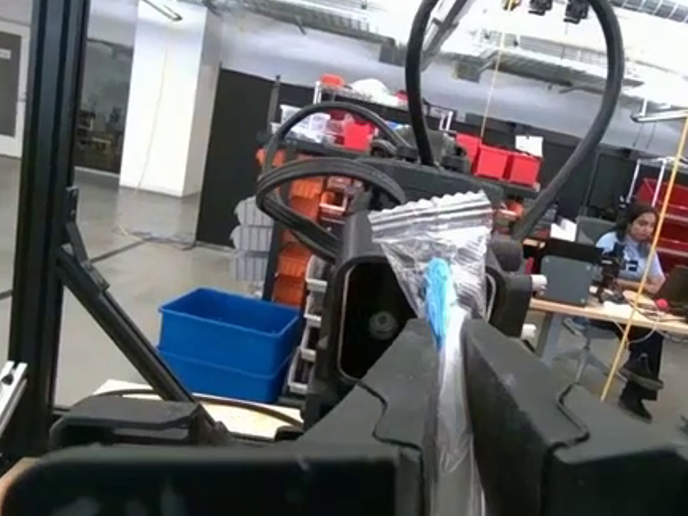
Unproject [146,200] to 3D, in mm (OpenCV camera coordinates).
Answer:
(-1910, -562, 5226)

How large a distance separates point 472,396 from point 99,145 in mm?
5839

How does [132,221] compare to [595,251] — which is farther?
[132,221]

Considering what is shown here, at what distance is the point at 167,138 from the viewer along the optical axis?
520.8 cm

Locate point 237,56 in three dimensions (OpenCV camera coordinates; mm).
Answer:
(-1031, -1984, 5141)

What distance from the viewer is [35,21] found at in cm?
49.5

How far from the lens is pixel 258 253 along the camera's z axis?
268.5 centimetres

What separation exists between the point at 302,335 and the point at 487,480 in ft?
7.596

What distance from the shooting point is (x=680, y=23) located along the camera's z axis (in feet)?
12.121

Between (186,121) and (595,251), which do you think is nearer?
(595,251)

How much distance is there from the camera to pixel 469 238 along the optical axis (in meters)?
0.118

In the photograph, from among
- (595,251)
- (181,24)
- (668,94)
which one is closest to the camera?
(595,251)

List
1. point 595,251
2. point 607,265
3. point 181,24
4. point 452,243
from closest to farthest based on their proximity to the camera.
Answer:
point 452,243
point 595,251
point 607,265
point 181,24

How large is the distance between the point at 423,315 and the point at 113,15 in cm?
593.6

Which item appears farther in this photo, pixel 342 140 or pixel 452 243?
pixel 342 140

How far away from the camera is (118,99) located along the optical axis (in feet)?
17.087

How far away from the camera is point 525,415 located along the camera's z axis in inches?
2.53

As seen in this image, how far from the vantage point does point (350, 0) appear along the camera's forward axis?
181.23 inches

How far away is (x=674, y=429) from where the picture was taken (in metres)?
2.707

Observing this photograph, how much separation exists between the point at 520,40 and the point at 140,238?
12.580ft

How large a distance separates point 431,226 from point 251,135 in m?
4.594

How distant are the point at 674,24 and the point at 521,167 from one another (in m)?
2.952

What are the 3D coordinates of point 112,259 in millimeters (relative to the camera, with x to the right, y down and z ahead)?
(-1678, 10, 3920)
